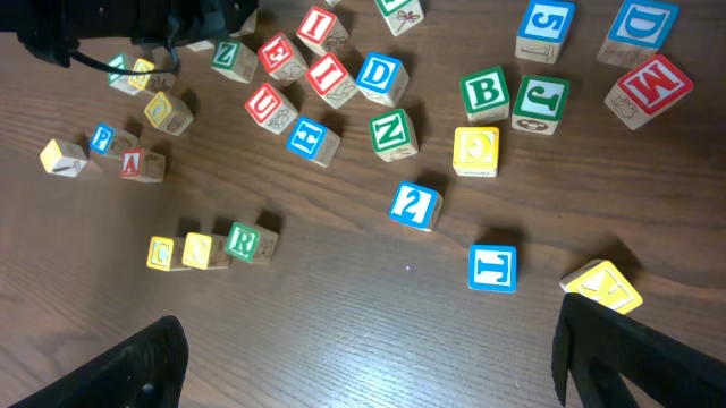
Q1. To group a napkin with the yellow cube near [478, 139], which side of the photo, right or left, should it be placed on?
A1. right

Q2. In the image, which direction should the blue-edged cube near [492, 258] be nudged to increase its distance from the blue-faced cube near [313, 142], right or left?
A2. right

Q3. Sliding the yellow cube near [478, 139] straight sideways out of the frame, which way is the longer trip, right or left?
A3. left

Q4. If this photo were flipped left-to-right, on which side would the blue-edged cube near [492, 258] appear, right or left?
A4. left

